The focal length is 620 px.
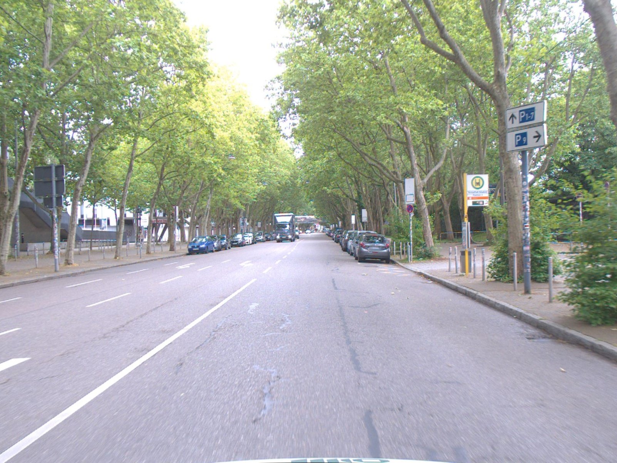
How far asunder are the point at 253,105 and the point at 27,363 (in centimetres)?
5311

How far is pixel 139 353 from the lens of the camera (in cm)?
824

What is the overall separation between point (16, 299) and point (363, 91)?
19618mm

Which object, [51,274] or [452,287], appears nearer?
[452,287]

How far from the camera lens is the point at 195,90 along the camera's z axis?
124ft

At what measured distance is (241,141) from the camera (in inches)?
2109

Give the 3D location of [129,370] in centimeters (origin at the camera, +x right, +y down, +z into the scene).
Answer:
(-206, 153, 716)

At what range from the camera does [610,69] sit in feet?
33.7

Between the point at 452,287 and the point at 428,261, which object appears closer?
the point at 452,287

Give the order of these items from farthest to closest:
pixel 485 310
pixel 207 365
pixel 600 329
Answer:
pixel 485 310, pixel 600 329, pixel 207 365

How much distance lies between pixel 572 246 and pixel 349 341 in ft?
14.9

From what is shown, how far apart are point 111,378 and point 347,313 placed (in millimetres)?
5934

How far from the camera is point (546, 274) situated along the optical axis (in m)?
16.2

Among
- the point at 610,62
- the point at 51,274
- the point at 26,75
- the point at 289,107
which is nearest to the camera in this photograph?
the point at 610,62

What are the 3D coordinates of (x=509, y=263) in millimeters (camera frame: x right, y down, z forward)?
(5680, 870, 17583)

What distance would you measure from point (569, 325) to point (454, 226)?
60.0m

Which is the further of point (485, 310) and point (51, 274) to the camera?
point (51, 274)

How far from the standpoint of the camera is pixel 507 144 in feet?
49.7

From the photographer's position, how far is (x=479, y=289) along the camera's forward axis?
15.9m

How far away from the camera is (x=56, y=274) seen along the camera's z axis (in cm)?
2746

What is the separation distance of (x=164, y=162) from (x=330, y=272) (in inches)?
1026

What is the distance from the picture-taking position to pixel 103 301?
15.1m

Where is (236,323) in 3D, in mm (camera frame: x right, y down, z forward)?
(-1263, 1525, 10873)
